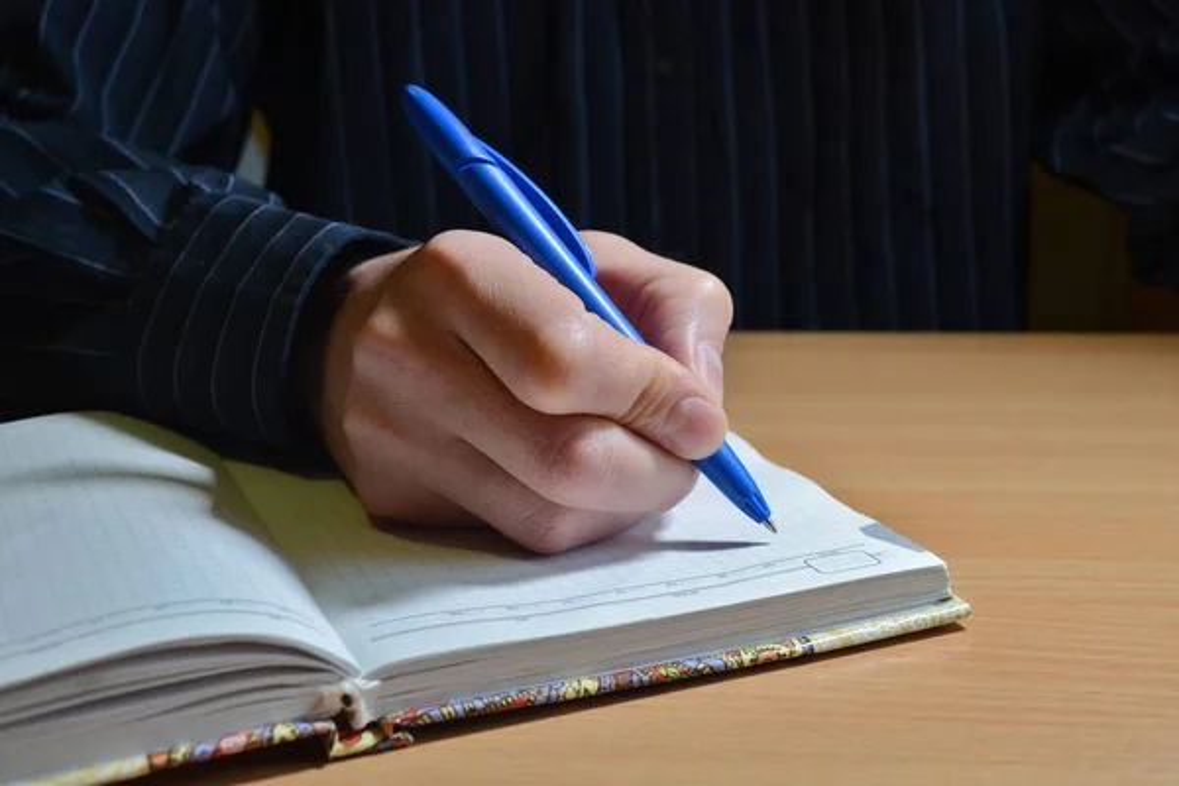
**Order the sleeve cuff at (236,319) and the surface at (264,645) by distance to the camera: which is closest?**
surface at (264,645)

**how far away is the pen clip at (545,211) from the camera in this shot
Measure in metres. Leave out the unit.**
0.440

**Estimate the camera's range to the ballpoint pen at (549,250). Measure in metres. Leave out the unit.**
0.421

**Can you tell if the surface at (256,348) is more than 0.96 m away from the camera? Return a boolean.**
False

